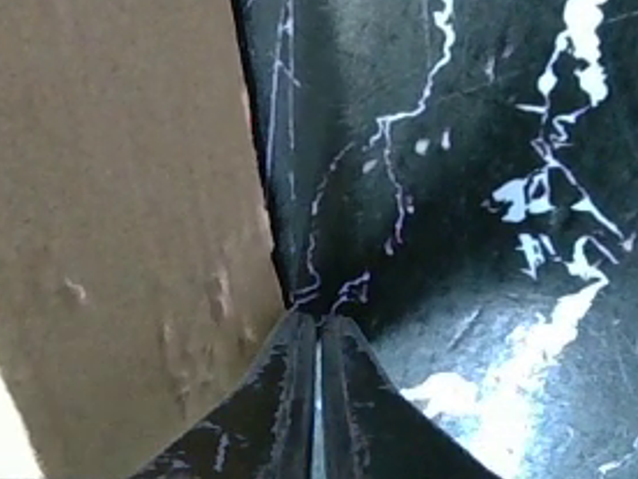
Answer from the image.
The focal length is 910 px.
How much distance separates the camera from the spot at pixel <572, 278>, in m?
Roughly 0.130 m from the viewpoint.
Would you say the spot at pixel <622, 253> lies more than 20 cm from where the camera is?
No
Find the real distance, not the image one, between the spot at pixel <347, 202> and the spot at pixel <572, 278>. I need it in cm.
My estimate is 3.5 cm.
